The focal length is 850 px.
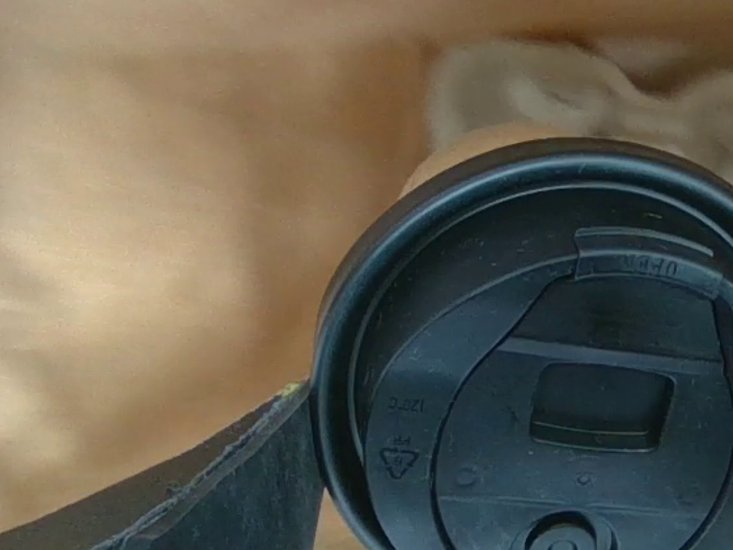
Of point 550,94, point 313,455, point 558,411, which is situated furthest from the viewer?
point 550,94

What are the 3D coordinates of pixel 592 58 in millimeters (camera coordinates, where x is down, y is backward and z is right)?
(-88, -336, 91)

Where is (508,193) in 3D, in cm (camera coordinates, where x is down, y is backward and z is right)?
(-1.2, -12.6, 2.1)

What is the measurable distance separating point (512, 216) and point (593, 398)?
0.029 m

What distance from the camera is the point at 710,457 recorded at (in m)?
0.119

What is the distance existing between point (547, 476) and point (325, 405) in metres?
0.036

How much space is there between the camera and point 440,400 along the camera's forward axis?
0.121m

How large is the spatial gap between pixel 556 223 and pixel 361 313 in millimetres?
33

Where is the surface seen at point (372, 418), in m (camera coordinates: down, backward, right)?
(0.020, -0.123, 0.001)

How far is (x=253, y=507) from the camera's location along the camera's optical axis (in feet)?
0.379

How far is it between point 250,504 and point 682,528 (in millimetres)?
64

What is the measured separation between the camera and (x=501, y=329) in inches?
4.58

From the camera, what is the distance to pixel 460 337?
11.7 cm

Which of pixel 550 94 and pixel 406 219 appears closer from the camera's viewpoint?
pixel 406 219

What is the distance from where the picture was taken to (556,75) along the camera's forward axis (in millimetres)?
334

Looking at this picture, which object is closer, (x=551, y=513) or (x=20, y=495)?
(x=551, y=513)

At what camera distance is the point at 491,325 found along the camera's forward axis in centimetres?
11.6

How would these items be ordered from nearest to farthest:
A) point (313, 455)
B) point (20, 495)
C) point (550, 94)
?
point (313, 455) → point (20, 495) → point (550, 94)

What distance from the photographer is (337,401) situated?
136 millimetres

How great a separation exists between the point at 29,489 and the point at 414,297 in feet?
0.505

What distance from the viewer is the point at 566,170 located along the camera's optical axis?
124 mm

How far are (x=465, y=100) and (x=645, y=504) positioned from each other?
0.232 meters

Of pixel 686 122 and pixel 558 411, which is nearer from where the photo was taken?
pixel 558 411
